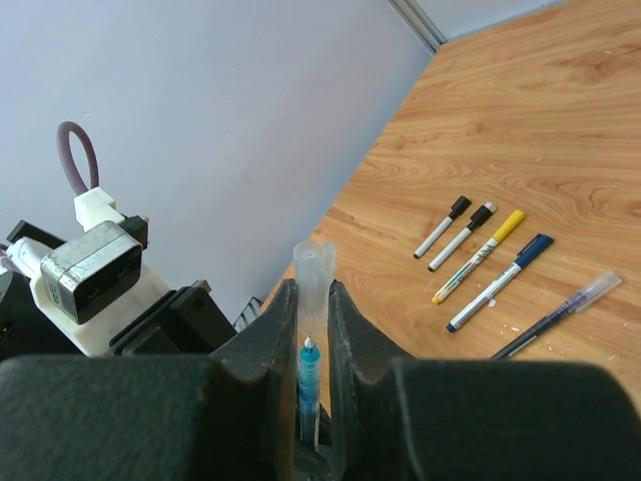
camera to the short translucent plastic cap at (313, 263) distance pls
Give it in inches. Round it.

5

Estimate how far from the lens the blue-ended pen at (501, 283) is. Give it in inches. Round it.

16

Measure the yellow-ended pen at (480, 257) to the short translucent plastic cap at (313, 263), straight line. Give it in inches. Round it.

14

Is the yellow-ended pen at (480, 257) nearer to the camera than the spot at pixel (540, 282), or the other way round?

spot at pixel (540, 282)

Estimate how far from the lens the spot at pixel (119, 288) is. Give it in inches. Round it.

8

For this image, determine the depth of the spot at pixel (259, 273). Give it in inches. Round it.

35

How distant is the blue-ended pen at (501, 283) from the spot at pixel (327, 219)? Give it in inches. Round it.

18

